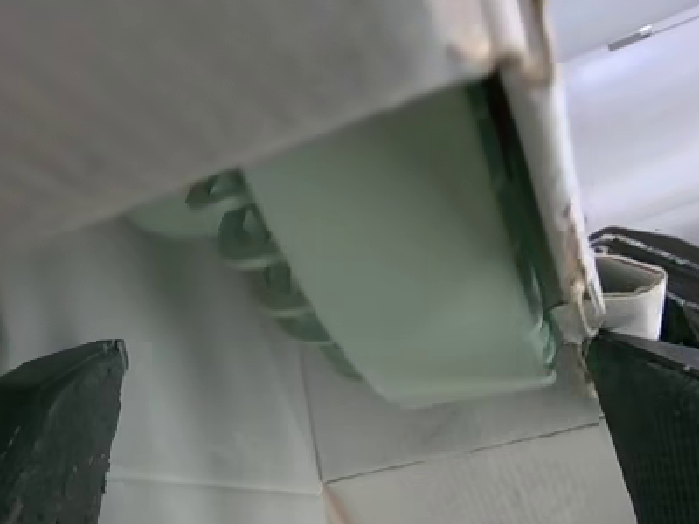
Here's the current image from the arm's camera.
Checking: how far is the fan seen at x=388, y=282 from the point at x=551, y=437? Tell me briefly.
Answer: About 4.0 in, straight-line.
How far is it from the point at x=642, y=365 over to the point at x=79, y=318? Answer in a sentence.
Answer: It comes to 3.3 in.
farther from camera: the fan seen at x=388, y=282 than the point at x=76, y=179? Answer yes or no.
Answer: yes
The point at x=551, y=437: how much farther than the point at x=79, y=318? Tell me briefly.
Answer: Just about 2.2 in.
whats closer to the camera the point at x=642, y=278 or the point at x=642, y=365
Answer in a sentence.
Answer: It's the point at x=642, y=365.
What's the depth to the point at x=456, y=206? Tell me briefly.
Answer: Close to 2.9 in.
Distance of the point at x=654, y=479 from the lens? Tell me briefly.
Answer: 3.2 in or so.
